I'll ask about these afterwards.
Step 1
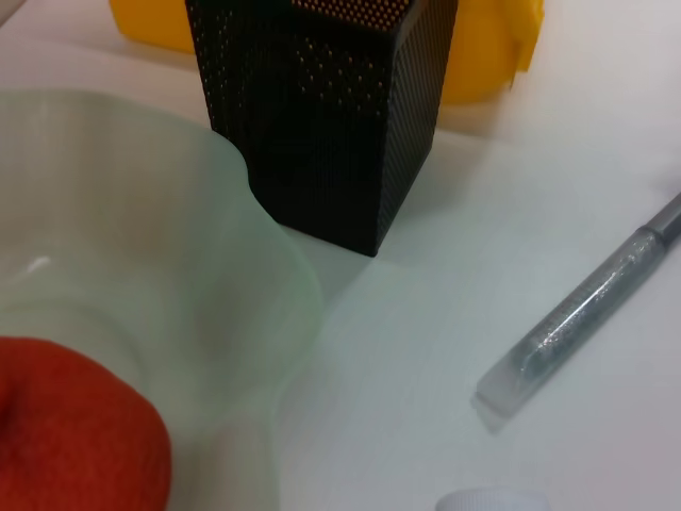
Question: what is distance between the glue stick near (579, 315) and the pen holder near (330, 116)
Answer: 12.0 cm.

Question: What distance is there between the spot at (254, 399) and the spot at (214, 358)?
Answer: 4.2 cm.

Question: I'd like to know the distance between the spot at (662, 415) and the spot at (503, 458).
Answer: 6.0 cm.

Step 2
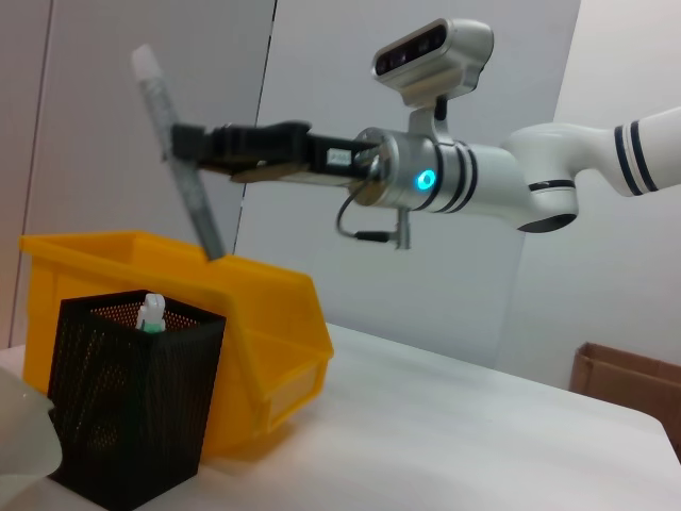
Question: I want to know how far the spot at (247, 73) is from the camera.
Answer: 87.7 cm.

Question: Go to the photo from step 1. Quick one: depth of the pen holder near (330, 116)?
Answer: 21.6 cm.

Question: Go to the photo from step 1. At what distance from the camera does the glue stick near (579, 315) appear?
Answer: 24.5 cm.

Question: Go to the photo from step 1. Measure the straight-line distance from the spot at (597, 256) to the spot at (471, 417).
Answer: 9.3 cm.

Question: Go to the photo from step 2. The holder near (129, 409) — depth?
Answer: 36.7 cm.

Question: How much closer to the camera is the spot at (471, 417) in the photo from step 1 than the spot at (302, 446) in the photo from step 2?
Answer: 27.7 cm.

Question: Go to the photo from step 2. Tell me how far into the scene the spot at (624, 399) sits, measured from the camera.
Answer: 259.8 cm.

